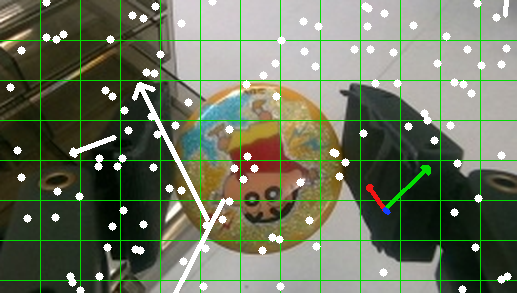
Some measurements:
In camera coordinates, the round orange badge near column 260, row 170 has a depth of 9.4 cm.
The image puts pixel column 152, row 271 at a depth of 19.5 cm.
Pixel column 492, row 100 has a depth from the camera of 29.5 cm.
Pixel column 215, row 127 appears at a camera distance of 9.5 cm.
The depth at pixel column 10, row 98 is 15.4 cm.
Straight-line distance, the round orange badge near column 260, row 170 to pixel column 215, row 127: 1.4 cm.
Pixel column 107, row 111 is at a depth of 20.9 cm.
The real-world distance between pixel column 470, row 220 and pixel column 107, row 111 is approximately 18.3 cm.
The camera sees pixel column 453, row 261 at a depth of 7.8 cm.
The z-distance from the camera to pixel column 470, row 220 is 7.2 cm.
